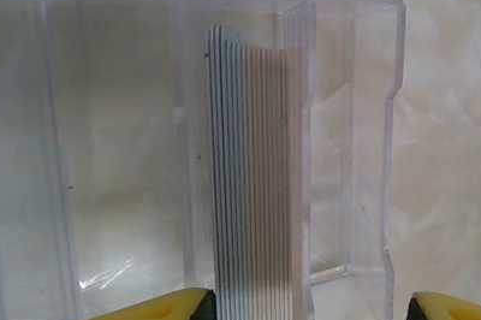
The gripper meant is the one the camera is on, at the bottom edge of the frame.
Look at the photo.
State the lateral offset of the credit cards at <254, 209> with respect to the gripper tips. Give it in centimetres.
1.1 cm to the left
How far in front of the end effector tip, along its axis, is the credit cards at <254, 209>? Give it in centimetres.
0.8 cm
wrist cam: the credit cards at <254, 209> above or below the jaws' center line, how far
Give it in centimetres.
1.9 cm up
